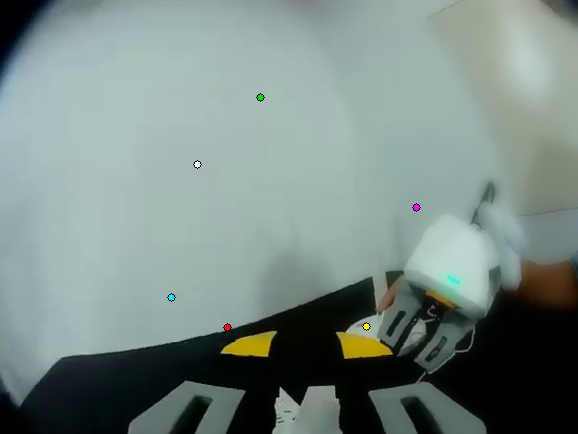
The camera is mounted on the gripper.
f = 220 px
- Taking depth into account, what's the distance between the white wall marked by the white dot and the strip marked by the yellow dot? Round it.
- 0.56 m.
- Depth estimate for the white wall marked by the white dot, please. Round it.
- 0.55 m.
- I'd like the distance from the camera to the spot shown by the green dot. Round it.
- 0.67 m.
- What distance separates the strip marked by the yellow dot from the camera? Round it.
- 0.36 m.
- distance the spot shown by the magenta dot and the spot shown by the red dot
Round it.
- 0.71 m.
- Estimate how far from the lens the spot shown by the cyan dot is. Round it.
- 0.47 m.
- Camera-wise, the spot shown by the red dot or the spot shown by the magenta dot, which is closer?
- The spot shown by the red dot.
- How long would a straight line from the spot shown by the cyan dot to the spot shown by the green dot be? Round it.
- 0.66 m.
